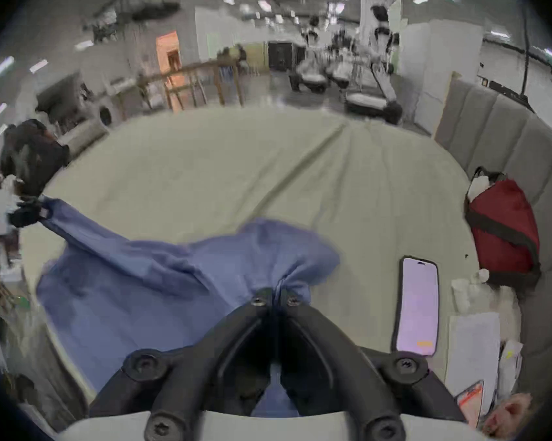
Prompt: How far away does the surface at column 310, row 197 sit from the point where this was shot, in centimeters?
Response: Around 35.3 centimeters.

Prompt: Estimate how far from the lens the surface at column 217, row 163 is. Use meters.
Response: Around 0.439 meters.

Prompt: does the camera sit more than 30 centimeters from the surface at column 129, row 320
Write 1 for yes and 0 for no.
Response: 0

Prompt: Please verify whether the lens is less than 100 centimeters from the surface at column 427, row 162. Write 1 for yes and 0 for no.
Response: 1

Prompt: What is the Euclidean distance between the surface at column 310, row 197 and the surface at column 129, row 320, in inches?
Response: Around 14.2 inches.

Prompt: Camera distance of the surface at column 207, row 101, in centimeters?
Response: Around 285.9 centimeters.

